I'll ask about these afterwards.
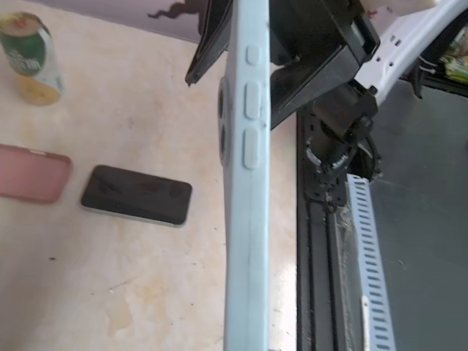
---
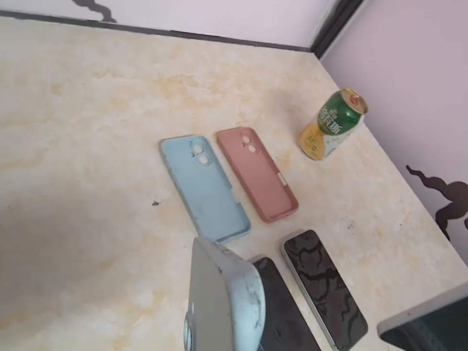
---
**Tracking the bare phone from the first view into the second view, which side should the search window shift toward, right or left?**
right

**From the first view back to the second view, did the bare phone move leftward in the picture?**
no

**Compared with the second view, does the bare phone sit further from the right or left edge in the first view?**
right

